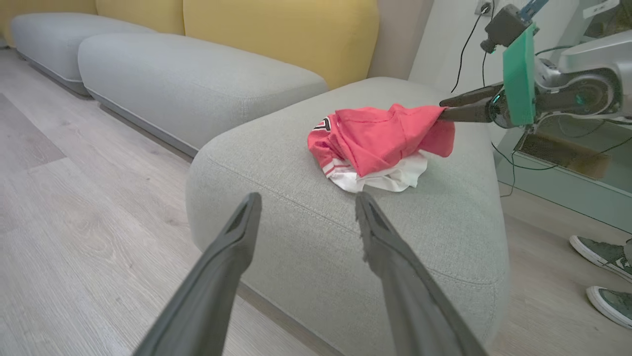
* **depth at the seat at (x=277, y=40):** 119 cm
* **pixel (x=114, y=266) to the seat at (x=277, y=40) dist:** 111 cm
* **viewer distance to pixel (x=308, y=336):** 50 cm
